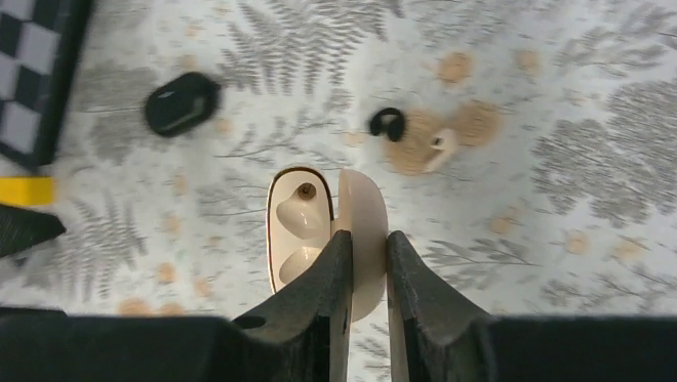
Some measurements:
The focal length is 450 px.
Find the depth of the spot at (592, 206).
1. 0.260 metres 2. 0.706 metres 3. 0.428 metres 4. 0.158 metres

1. 0.260 metres

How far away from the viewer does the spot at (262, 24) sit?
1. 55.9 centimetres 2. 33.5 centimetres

2. 33.5 centimetres

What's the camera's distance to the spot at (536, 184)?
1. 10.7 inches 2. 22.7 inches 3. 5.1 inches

1. 10.7 inches

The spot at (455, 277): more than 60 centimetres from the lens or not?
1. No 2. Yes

1. No

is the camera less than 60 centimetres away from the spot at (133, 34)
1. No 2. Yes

2. Yes

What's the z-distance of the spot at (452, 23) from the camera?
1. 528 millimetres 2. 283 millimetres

2. 283 millimetres

